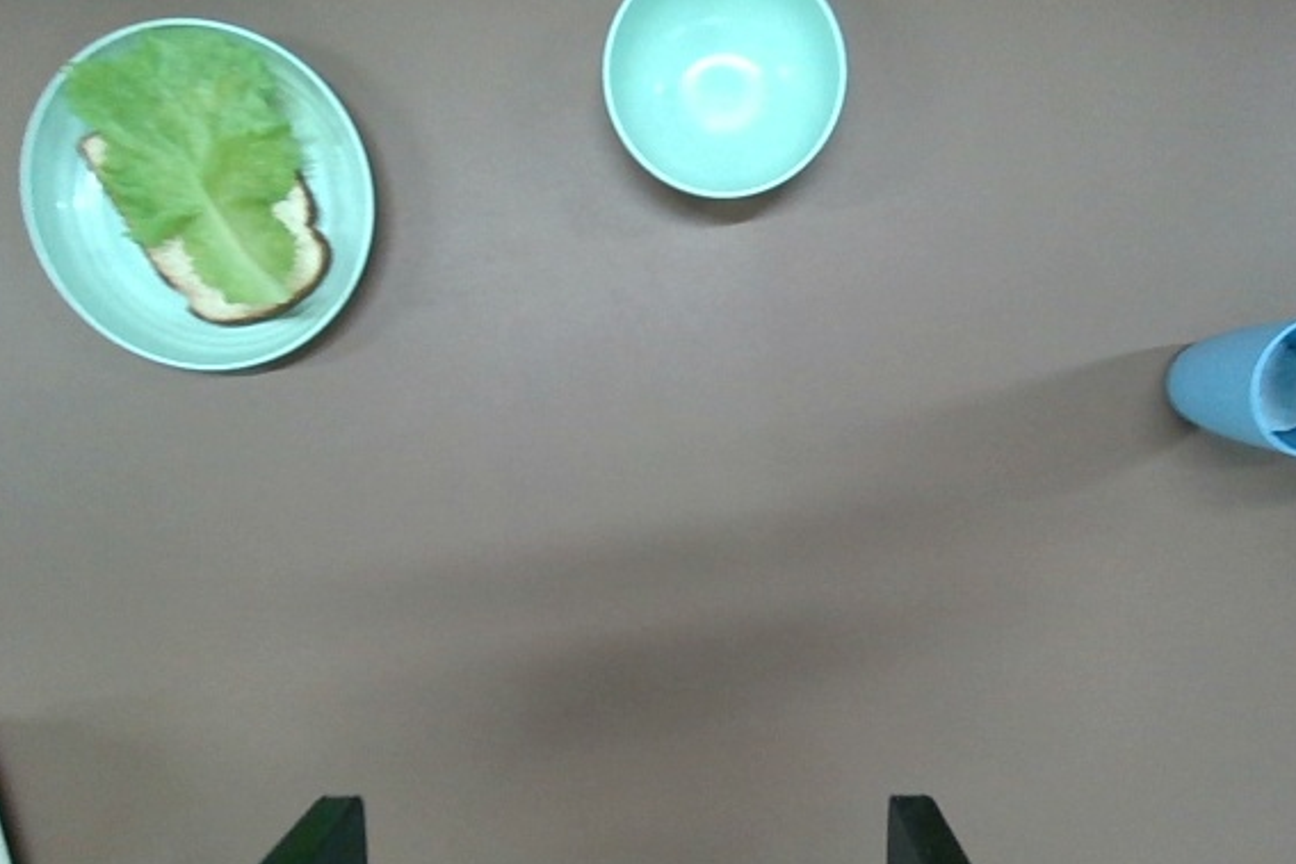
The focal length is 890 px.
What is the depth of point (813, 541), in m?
0.581
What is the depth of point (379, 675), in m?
0.583
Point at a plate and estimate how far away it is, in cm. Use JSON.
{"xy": [96, 267], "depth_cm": 52.7}
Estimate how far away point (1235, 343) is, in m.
0.516
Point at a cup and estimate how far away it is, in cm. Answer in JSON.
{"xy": [1237, 381], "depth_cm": 49.8}
